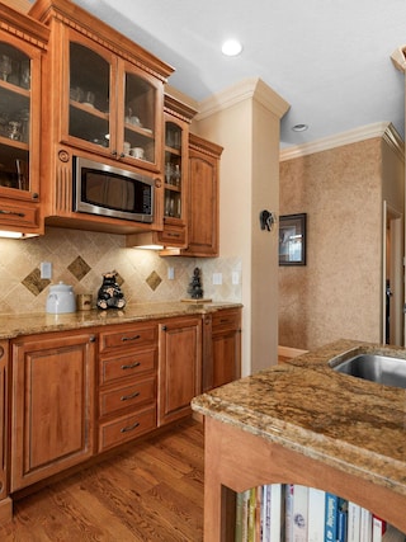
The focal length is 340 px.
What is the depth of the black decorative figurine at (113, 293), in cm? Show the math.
Edge pixels: (111, 272), (111, 309)
Physical size: about 27.6 cm
Apparent size = 309 - 272 = 37 px
Distance = focal length * physical size / apparent size = 340 * 27.6 / 37 = 253.6 cm
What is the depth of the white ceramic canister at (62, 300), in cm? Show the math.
Edge pixels: (60, 282), (60, 314)
Physical size: about 21.3 cm
Apparent size = 314 - 282 = 32 px
Distance = focal length * physical size / apparent size = 340 * 21.3 / 32 = 226.3 cm
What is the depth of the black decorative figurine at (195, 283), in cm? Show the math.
Edge pixels: (196, 266), (196, 300)
Physical size: about 33.6 cm
Apparent size = 300 - 266 = 34 px
Distance = focal length * physical size / apparent size = 340 * 33.6 / 34 = 336.0 cm
